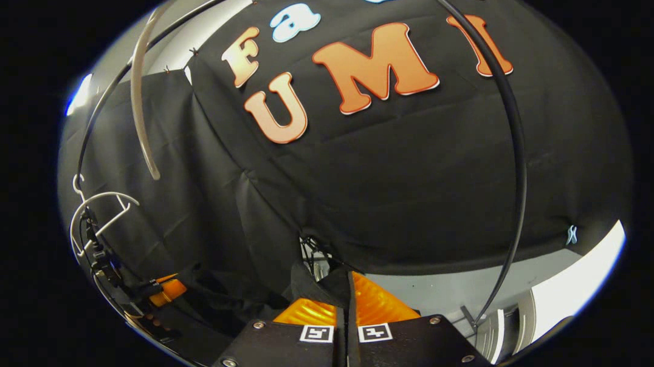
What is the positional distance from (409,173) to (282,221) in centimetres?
79.9

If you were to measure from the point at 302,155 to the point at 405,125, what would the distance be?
18.11 inches

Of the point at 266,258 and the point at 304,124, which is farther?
the point at 266,258

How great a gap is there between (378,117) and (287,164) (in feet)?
1.696

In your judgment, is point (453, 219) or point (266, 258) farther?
point (266, 258)

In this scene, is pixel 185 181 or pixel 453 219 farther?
pixel 185 181

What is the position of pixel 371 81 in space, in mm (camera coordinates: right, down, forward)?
(143, -387, 553)

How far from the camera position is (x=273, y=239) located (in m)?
1.112

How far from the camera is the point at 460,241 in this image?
791 mm

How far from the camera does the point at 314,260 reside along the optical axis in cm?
138.1

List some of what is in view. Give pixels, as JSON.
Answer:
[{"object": "black rail", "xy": [518, 143]}]

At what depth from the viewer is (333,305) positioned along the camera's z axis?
0.092 m

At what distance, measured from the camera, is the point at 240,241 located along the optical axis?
41.41 inches

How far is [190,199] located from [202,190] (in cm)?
12.6

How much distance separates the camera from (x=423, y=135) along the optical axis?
597 millimetres

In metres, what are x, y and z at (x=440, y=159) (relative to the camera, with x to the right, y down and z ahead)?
(0.416, -0.099, 0.621)

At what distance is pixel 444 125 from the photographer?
0.544m

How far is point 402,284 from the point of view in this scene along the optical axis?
1.024 metres
